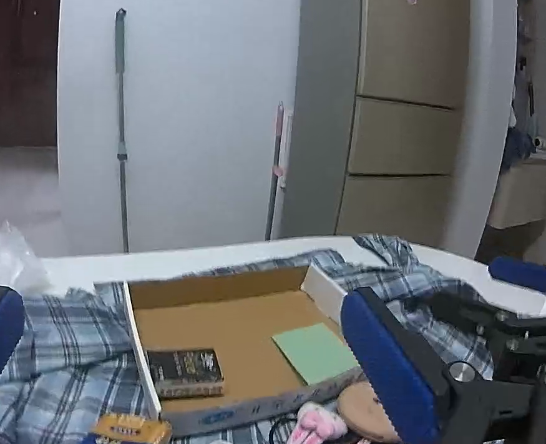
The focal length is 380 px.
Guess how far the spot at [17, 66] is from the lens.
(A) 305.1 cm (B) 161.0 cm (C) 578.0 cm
A
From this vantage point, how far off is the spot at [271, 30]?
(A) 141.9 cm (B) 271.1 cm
A
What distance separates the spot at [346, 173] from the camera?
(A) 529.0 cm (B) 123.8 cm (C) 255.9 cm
B
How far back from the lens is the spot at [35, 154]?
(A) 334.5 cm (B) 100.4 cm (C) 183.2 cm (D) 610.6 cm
A
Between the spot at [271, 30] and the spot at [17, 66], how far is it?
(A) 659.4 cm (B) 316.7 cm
B
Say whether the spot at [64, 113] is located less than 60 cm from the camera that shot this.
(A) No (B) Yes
A
